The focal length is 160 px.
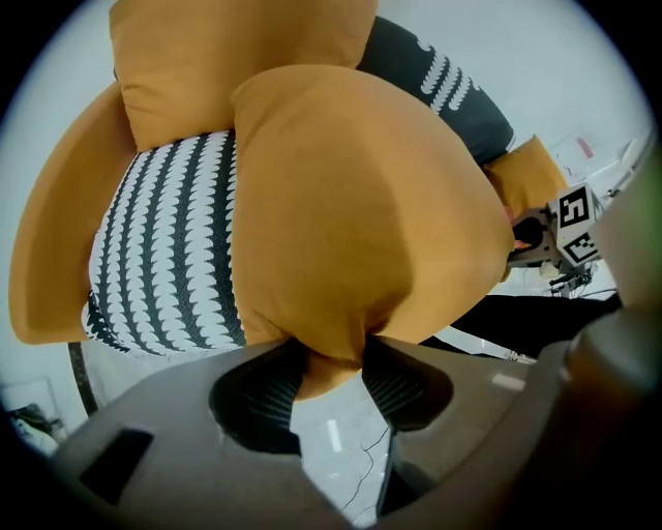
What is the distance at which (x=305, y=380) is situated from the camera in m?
0.085

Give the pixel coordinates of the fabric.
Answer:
(353, 208)
